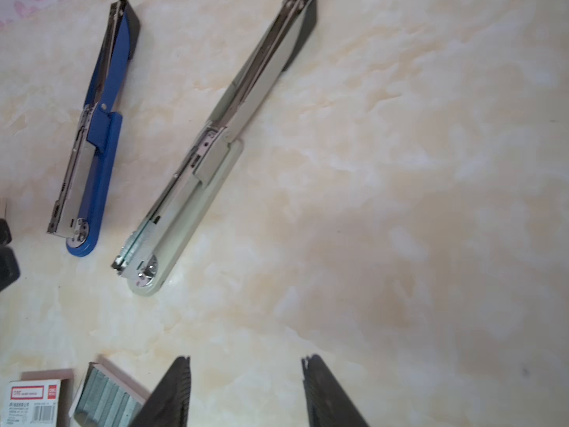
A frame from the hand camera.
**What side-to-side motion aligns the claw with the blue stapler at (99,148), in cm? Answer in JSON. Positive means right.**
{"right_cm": -15.2}

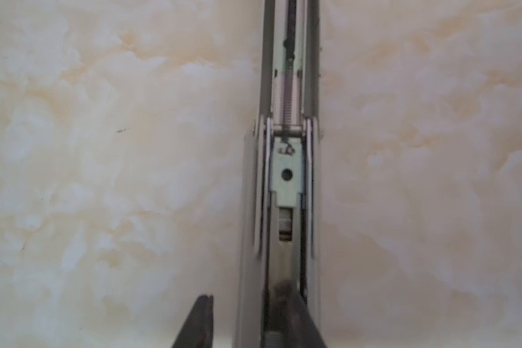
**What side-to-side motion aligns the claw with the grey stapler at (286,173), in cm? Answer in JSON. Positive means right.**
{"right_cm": 1.5}

